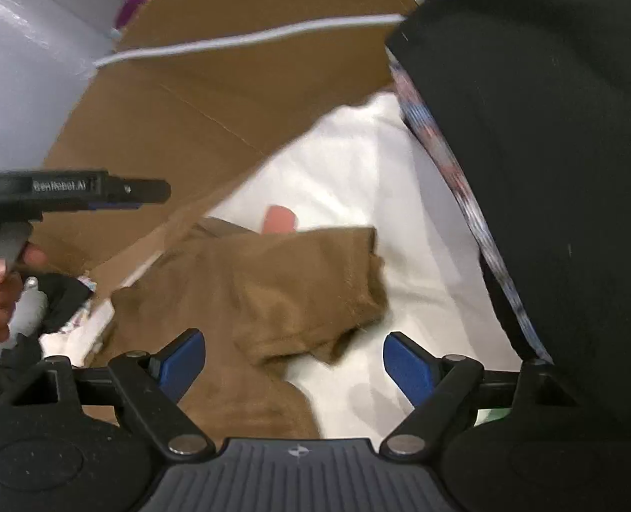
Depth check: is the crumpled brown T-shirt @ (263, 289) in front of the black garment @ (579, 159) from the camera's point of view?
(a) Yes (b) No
b
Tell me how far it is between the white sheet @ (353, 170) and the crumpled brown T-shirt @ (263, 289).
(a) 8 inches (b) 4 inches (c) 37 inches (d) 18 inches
b
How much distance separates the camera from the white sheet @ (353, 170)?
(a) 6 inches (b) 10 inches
b
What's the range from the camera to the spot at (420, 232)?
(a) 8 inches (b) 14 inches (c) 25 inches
a
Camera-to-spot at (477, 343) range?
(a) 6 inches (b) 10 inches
a
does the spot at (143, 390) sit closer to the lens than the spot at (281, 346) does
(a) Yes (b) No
a
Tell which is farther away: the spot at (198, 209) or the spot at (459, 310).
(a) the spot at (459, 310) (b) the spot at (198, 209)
b
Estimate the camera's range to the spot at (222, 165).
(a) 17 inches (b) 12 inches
a
